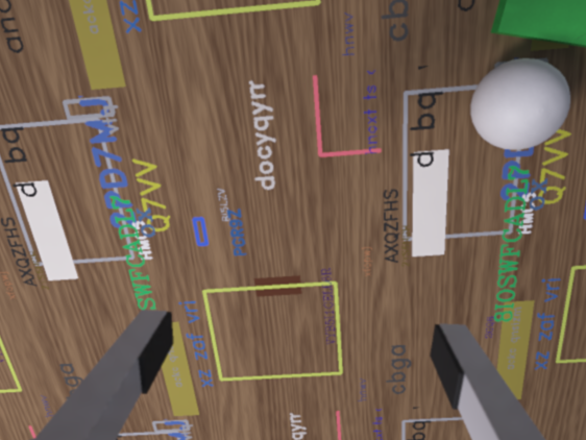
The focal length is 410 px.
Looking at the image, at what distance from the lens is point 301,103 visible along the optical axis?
0.207 meters

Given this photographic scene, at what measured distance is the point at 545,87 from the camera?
0.164 meters

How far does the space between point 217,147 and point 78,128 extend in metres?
0.073

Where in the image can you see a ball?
[520,103]

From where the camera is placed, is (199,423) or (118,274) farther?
(199,423)

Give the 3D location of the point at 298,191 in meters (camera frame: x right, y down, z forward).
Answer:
(0.003, -0.016, 0.224)

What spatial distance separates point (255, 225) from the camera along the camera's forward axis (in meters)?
0.233

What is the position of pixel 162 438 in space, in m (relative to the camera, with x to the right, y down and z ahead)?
(-0.092, 0.155, 0.295)

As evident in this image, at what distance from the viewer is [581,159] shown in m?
0.212

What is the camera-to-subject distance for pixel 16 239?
0.241m

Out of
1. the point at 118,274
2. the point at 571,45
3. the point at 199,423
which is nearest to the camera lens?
the point at 571,45

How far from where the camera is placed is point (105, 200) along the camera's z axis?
0.230 metres

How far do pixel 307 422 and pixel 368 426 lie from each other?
0.140ft

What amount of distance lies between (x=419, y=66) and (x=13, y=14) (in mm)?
196

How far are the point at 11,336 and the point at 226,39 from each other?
229 millimetres

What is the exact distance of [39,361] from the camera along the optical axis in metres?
0.274

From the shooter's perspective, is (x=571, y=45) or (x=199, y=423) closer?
(x=571, y=45)

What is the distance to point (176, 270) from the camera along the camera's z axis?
9.65 inches
